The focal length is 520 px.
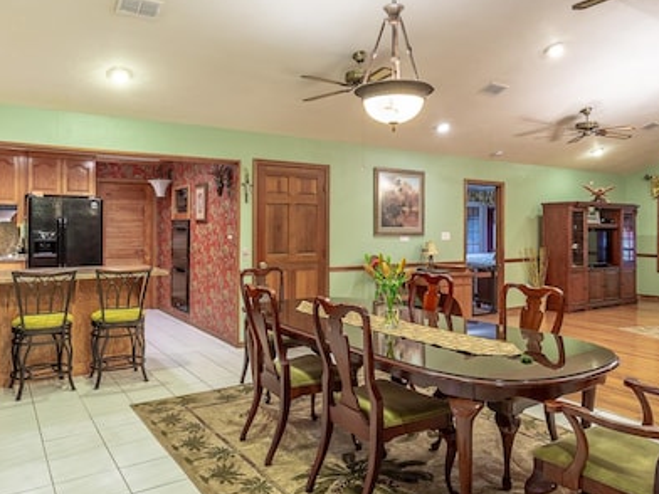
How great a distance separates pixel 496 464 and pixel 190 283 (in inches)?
195

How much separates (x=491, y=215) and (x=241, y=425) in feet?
20.2

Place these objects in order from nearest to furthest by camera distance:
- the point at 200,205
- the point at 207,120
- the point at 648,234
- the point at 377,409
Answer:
1. the point at 377,409
2. the point at 207,120
3. the point at 200,205
4. the point at 648,234

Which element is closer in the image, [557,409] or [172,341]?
[557,409]

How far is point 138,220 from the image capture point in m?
8.19

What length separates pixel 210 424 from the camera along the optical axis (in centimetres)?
359

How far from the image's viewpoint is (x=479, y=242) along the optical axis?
872 cm

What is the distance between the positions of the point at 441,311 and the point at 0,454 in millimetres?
3012

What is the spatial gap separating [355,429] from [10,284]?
338cm

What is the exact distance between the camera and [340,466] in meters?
3.00

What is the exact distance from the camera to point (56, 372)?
450 centimetres

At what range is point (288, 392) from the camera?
120 inches

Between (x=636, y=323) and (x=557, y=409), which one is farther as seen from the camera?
(x=636, y=323)

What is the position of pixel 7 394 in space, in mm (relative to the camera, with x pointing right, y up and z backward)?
(-2577, -1171, -4165)

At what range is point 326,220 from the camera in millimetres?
6247

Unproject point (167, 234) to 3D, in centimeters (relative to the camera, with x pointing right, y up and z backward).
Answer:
(-249, 20, -793)

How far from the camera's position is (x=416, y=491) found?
8.96 feet

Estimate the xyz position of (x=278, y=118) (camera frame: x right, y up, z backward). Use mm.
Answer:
(-542, 1357, -5412)

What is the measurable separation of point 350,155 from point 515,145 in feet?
8.45

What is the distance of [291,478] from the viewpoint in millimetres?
2863

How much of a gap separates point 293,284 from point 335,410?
3393 millimetres

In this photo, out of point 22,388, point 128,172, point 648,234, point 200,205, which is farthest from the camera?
point 648,234

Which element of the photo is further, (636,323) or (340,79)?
(636,323)
